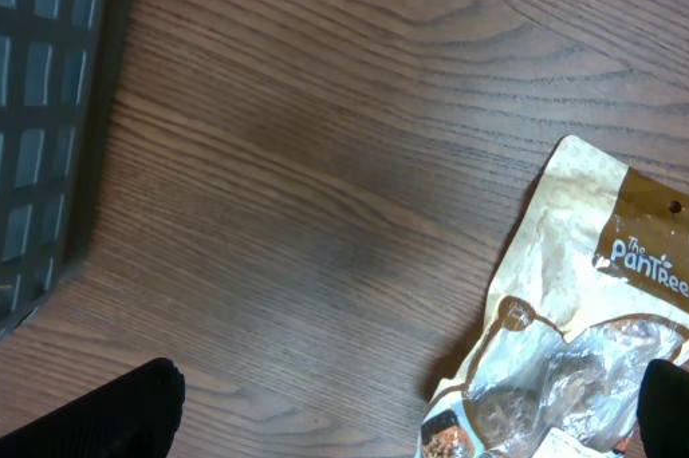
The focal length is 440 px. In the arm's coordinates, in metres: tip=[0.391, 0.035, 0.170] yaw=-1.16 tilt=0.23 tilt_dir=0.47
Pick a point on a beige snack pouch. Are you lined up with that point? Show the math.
Beige snack pouch: at (636, 269)
Going straight down, the gripper lands at: (408, 222)
Error right in the image ≈ 0.128 m
Error up in the image ≈ -0.021 m
Image right, in the arm's axes = (cos(yaw), sin(yaw)) = (cos(-1.16), sin(-1.16)) = (0.399, -0.917)
Image up, in the arm's axes = (-sin(yaw), cos(yaw)) = (0.917, 0.399)
Move = error right × image right + error up × image up = 0.128 × (0.399, -0.917) + (-0.021) × (0.917, 0.399) = (0.032, -0.126) m
Target = tip + move = (0.391, 0.035) + (0.032, -0.126) = (0.423, -0.091) m
Length of the move = √(0.032² + (-0.126)²) = 0.130 m
Lined up (within 0.02 m)? 0.130 ≥ 0.02, so no
